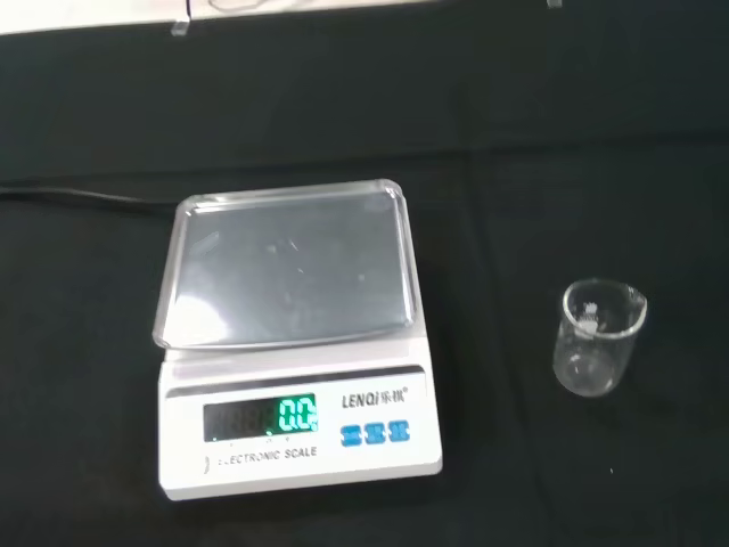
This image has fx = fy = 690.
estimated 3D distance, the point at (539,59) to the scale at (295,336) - 51.7 centimetres
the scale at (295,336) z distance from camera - 48.2 centimetres
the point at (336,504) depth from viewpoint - 46.5 centimetres
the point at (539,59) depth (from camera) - 82.3 centimetres
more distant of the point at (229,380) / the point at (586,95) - the point at (586,95)
